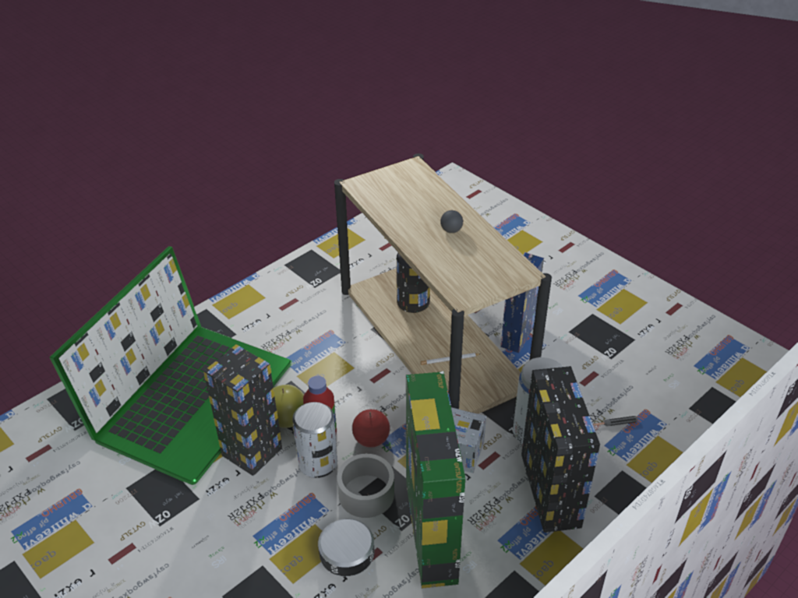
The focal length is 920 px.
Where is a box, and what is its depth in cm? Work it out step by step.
Position in the image: (244, 409)
Opposite edges: (214, 417), (275, 404)
Size in the image = √((275 − 214)² + (417 − 404)²) = 62 px
Physical size ≈ 10.0 cm
Distance from the camera = focal length × physical size ÷ size in the image = 920 × 10.0 ÷ 62 = 148.4 cm
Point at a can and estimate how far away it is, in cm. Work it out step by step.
Position in the image: (315, 439)
Opposite edges: (295, 442), (335, 438)
Size in the image = √((335 − 295)² + (442 − 438)²) = 40 px
Physical size ≈ 6.3 cm
Distance from the camera = focal length × physical size ÷ size in the image = 920 × 6.3 ÷ 40 = 144.9 cm
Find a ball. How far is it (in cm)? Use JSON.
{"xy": [451, 221], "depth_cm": 154.9}
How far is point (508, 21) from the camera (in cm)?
418.6
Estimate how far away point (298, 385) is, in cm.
168.5
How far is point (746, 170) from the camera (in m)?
3.289
